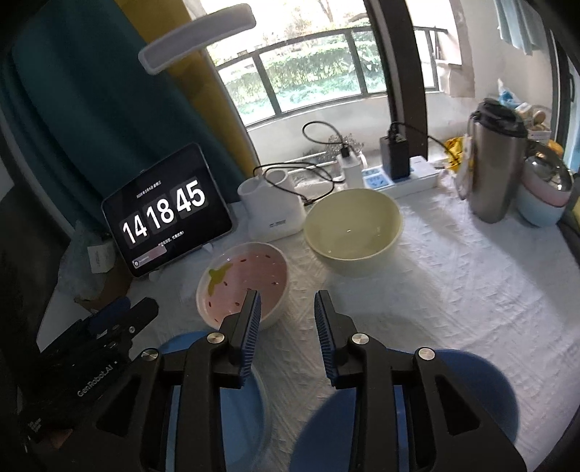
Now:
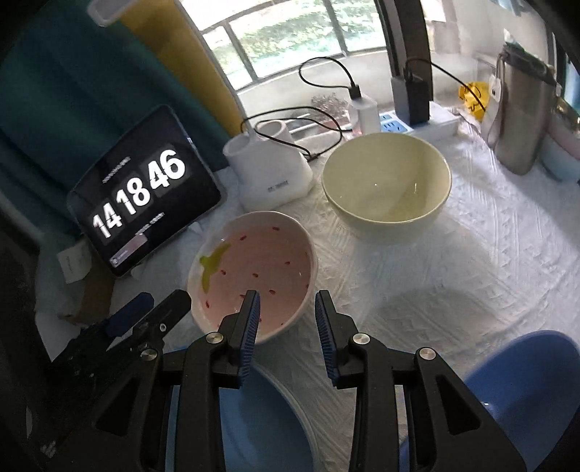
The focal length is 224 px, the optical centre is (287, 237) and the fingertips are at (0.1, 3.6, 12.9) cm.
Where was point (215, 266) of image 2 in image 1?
[220, 278]
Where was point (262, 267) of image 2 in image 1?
[255, 284]
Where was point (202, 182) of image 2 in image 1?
[218, 211]
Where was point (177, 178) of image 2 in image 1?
[199, 205]
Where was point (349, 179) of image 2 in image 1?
[328, 224]
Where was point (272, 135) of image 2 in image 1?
[276, 182]
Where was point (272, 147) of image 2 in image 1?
[275, 192]
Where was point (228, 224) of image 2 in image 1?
[233, 248]
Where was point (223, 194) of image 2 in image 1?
[234, 223]
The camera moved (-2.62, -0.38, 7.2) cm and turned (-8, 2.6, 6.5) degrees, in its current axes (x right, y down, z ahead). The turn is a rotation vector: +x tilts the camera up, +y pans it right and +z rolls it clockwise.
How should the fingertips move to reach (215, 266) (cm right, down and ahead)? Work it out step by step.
Same point in image 1: (220, 278)
Lens distortion: too large to triangulate
Depth ≈ 21.4 cm
Right of the camera ≈ -7.1 cm
Down from the camera ≈ 2.9 cm
Offset = (right, down, depth) - fingertips = (-7.1, 2.9, 21.4) - (0.1, 3.6, 12.9) = (-7.2, -0.7, 8.5) cm
Would closing now pinch that exact spot? no
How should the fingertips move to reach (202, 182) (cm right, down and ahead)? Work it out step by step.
Same point in image 1: (218, 211)
Lens distortion: small
Without the rotation = (218, 211) rotated by (8, -2.6, -6.5) degrees = (200, 187)
Shift in y = 187 - 182 = 5 px, too small to triangulate
Depth ≈ 28.8 cm
Right of the camera ≈ -11.7 cm
Down from the camera ≈ -7.7 cm
Offset = (right, down, depth) - fingertips = (-11.7, -7.7, 28.8) - (0.1, 3.6, 12.9) = (-11.8, -11.3, 15.9) cm
Would closing now pinch that exact spot? no
